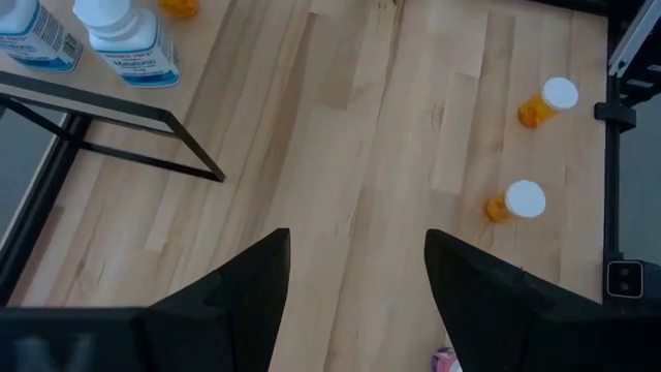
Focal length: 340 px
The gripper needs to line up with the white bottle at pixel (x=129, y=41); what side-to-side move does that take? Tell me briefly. Maybe 168 millimeters to the left.
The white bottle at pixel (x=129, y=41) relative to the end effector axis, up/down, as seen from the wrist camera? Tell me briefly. About 75 millimeters up.
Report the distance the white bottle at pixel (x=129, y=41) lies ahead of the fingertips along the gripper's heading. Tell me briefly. Still 182 millimeters.
